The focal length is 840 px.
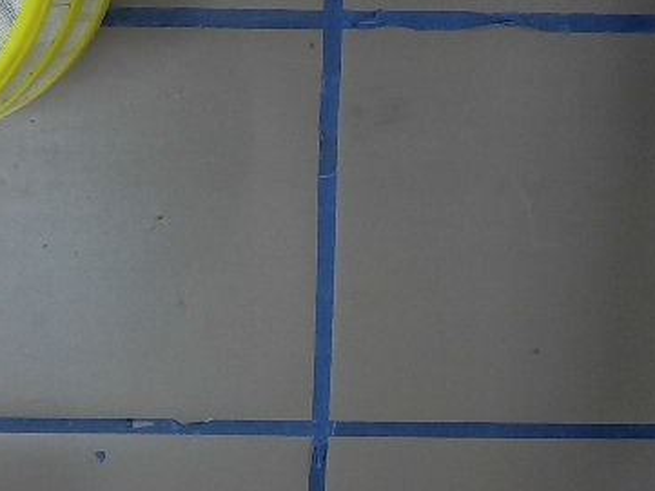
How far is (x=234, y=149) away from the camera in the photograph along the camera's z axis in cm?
46.0

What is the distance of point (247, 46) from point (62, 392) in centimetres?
23.2

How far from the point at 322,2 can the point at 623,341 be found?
263 millimetres

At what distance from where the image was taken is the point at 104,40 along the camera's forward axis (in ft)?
1.445

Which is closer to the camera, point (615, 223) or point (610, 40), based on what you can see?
point (610, 40)

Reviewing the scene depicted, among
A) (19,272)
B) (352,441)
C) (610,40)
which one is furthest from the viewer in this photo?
(352,441)

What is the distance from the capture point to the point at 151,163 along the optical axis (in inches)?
18.15

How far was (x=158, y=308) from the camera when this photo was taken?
48.6 cm

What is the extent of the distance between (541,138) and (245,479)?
0.269m

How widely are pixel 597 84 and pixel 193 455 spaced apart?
1.048 feet

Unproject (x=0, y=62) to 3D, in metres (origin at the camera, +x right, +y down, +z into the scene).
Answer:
(-0.124, -0.070, 0.315)

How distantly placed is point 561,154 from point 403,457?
8.06 inches

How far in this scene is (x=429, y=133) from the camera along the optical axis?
1.509ft

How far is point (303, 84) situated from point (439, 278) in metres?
0.136

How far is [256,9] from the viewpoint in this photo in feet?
1.437

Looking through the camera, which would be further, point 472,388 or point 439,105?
point 472,388

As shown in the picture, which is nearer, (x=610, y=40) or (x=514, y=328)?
(x=610, y=40)

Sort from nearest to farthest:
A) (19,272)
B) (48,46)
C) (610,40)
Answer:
(48,46)
(610,40)
(19,272)

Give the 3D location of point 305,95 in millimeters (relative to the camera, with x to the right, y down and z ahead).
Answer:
(-12, -82, 452)

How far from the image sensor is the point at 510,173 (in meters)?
0.468

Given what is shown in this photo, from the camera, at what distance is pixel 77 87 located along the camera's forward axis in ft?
1.465

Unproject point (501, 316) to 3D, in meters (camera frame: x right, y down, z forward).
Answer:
(0.101, 0.041, 0.492)

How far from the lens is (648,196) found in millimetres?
473
